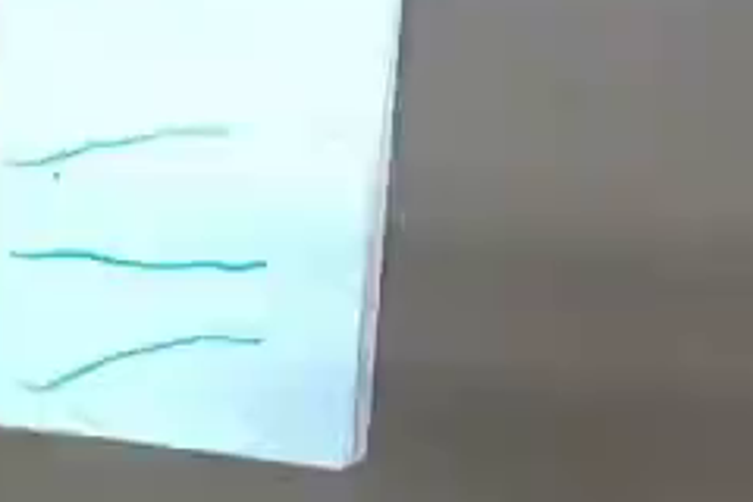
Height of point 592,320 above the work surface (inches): 0.0
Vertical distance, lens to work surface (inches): 24.5
